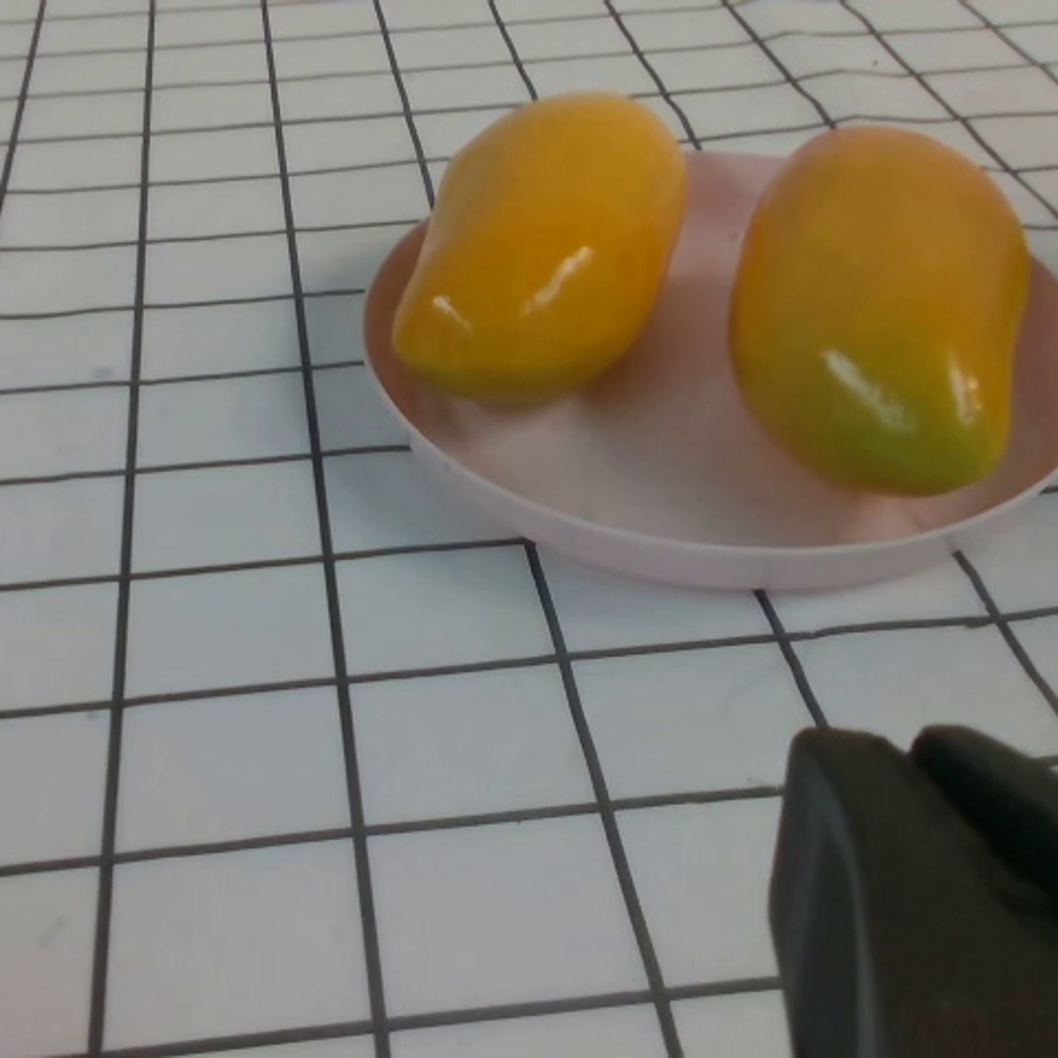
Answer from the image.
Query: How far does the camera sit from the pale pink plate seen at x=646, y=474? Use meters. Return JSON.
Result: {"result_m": 0.331}
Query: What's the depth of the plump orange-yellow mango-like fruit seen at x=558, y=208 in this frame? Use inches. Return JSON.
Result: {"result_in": 12.7}
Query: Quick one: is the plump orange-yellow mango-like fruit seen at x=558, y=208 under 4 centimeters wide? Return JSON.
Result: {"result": false}
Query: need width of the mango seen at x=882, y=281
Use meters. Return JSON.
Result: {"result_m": 0.064}
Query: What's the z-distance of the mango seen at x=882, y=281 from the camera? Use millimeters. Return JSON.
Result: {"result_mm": 287}
